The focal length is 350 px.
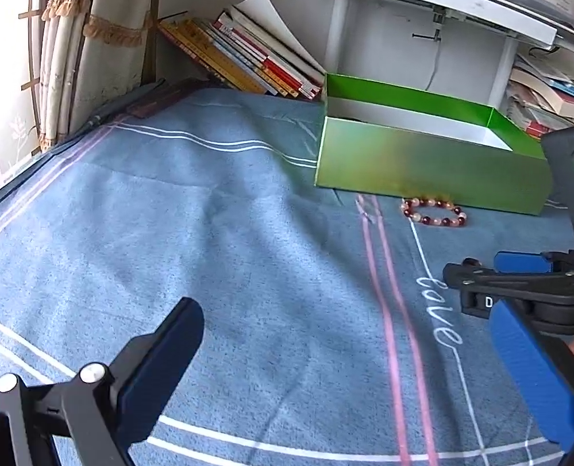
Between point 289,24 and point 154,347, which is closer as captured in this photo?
point 154,347

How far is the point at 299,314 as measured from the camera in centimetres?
21.8

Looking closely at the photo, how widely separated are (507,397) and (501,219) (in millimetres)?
223

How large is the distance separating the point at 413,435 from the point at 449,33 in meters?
0.711

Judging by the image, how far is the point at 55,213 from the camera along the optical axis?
0.265m

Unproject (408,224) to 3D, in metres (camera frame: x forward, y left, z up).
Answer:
(0.308, -0.110, 0.007)

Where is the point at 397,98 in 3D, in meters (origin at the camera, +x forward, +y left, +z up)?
(0.467, -0.158, 0.195)

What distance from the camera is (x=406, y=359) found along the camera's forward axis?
191mm

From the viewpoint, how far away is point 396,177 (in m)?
0.330

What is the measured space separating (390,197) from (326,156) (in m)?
0.079

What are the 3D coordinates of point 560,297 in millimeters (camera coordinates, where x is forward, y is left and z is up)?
(123, -121, -33)

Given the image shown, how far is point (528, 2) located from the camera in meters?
0.342

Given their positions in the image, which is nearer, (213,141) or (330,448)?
(330,448)

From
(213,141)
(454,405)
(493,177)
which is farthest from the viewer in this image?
(213,141)

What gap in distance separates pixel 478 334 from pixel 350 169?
19.2 cm

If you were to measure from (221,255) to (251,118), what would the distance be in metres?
0.270

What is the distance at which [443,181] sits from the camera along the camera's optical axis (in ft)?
1.071

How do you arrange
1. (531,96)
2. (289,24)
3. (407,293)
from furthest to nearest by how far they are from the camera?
1. (289,24)
2. (531,96)
3. (407,293)

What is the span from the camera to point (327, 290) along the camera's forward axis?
23.4cm

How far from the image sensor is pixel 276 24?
0.472 m

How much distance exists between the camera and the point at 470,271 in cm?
21.8

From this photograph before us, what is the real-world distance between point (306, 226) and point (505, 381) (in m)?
0.189

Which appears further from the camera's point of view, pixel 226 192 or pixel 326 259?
pixel 226 192
